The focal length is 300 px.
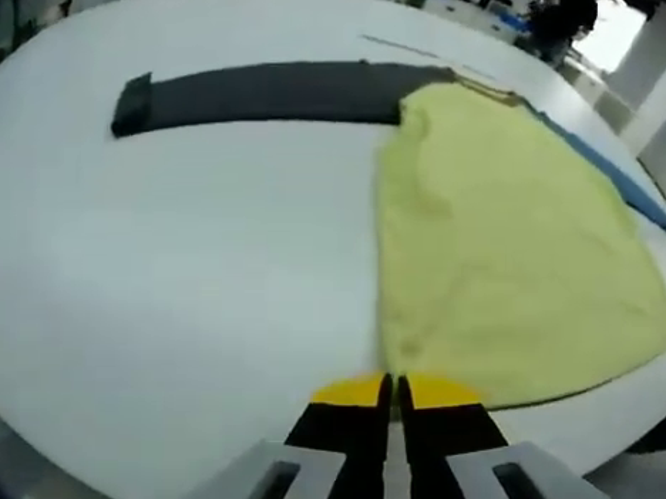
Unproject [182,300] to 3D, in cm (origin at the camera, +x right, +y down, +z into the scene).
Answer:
(-7.5, 2.5, 13.4)

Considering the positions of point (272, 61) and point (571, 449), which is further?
point (272, 61)

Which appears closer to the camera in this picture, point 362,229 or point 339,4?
point 362,229

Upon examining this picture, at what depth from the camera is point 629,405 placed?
0.12 meters

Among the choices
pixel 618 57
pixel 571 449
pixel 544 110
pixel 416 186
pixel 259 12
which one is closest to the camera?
pixel 571 449

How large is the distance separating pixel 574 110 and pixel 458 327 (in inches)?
27.27

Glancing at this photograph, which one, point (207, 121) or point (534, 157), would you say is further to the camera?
point (534, 157)

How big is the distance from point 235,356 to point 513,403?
13.9 cm

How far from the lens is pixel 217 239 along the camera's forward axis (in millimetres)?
157

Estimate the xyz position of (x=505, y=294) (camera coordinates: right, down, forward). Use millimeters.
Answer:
(103, 28, 160)

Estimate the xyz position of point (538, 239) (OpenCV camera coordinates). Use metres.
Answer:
(0.155, -0.008, 0.192)

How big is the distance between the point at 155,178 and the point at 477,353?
22.2 cm

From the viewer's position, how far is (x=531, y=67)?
63.0cm

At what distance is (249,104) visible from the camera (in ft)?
0.76

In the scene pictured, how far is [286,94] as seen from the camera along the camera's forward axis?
249mm

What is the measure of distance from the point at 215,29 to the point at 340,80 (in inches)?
10.93

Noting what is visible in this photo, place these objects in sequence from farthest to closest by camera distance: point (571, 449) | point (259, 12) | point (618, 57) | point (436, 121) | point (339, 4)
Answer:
point (618, 57), point (339, 4), point (259, 12), point (436, 121), point (571, 449)

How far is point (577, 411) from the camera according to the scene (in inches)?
4.66

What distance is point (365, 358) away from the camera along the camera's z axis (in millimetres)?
132

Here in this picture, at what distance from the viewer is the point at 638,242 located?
0.23 metres

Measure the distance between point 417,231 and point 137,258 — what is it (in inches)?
6.55

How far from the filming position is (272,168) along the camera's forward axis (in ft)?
0.63

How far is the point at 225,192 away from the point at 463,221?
0.15m
